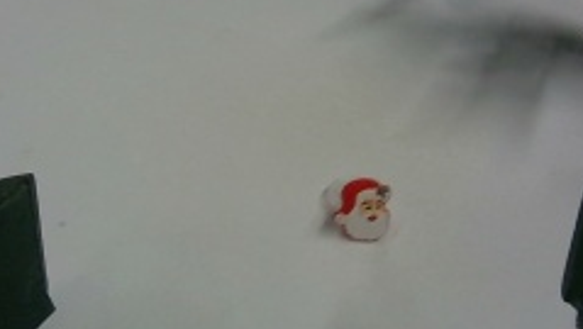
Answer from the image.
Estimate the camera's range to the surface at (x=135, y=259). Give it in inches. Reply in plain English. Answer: The surface at (x=135, y=259) sits about 7.3 in away.
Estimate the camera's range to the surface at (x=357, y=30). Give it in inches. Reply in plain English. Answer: The surface at (x=357, y=30) sits about 14.1 in away.
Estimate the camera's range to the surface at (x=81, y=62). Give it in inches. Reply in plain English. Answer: The surface at (x=81, y=62) sits about 10.7 in away.
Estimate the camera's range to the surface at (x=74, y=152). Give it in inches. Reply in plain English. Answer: The surface at (x=74, y=152) sits about 8.7 in away.
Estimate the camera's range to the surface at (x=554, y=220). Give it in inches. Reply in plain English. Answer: The surface at (x=554, y=220) sits about 9.7 in away.
